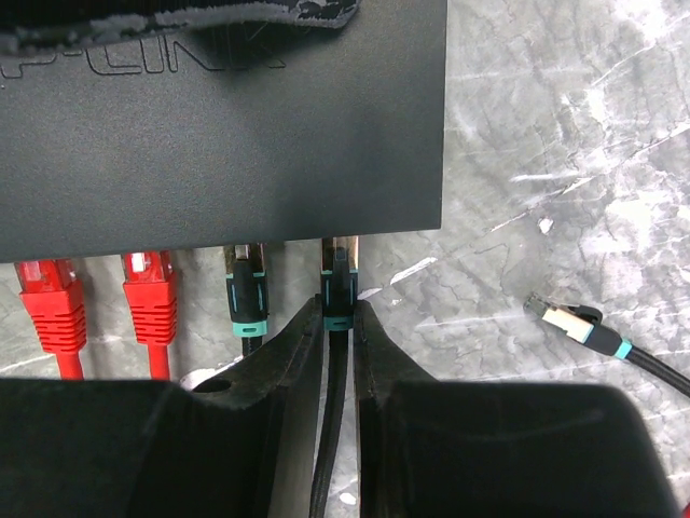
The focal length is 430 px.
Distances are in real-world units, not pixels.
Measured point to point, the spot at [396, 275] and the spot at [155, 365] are 3 inches apart.
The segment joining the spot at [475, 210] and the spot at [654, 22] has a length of 3 inches.
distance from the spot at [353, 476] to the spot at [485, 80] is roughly 6 inches
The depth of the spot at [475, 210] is 6 inches.
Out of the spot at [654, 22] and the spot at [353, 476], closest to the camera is the spot at [654, 22].
